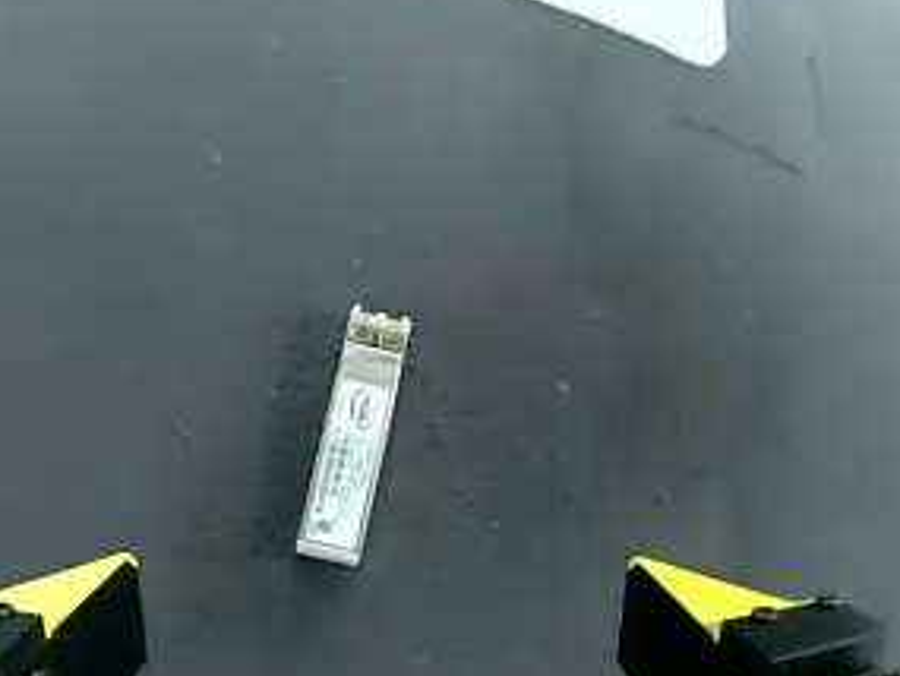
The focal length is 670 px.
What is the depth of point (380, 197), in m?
0.170
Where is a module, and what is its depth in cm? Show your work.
Pixel: (355, 431)
Opposite edges: (326, 559), (382, 313)
Apparent span = √((382 − 326)² + (559 − 313)²) = 252 px
Actual span ≈ 5.6 cm
Depth = focal length × actual span / apparent span = 670 × 5.6 / 252 = 14.9 cm
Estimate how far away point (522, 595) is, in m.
0.144
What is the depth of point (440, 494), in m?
0.149
